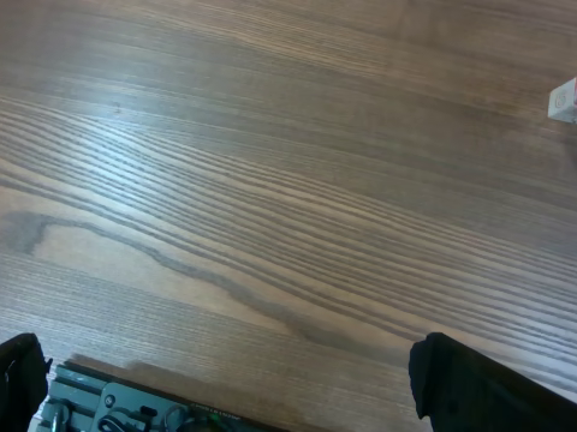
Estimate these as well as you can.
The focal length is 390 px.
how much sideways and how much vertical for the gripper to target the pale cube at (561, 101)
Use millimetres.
311 millimetres right, 10 millimetres up
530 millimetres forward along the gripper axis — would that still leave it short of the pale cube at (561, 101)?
no
